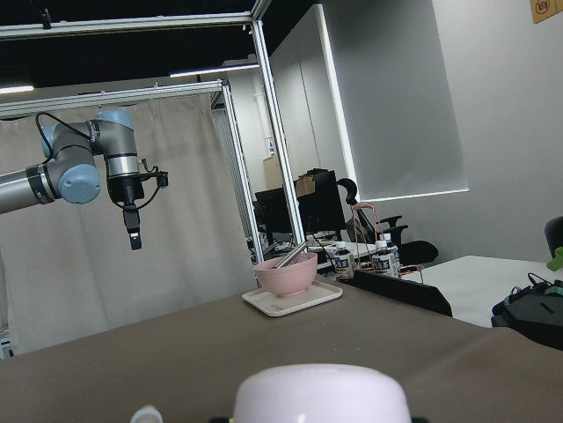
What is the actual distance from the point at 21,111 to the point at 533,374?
6.453ft

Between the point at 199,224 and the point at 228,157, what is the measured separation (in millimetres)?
384

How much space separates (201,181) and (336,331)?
128.9cm

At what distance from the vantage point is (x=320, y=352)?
751 millimetres

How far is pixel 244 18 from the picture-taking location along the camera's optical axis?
139.8 centimetres

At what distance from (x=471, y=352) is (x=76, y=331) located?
1.624 metres

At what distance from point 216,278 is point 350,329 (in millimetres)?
1200

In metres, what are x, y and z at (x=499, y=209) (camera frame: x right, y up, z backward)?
(1.556, 0.007, -2.920)

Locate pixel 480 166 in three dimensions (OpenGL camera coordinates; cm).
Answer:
(146.2, 32.5, -300.1)

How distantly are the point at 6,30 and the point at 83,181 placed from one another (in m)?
0.668

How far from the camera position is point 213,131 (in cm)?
199.5

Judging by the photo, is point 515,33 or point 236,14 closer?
point 236,14

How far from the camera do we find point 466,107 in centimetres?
302.7

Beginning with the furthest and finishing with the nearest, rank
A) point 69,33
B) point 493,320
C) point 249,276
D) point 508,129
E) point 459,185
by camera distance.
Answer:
point 459,185 → point 508,129 → point 249,276 → point 69,33 → point 493,320

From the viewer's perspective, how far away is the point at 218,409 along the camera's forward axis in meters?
0.618

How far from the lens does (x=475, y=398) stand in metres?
0.509

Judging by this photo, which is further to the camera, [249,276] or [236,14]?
[249,276]

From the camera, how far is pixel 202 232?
6.366ft

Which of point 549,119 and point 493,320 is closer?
point 493,320

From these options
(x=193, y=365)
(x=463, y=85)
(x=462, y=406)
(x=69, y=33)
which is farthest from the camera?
(x=463, y=85)

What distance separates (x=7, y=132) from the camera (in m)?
1.698

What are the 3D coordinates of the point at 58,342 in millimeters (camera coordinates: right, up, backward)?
(-932, -549, -1689)

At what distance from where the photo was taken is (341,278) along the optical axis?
1.247 metres
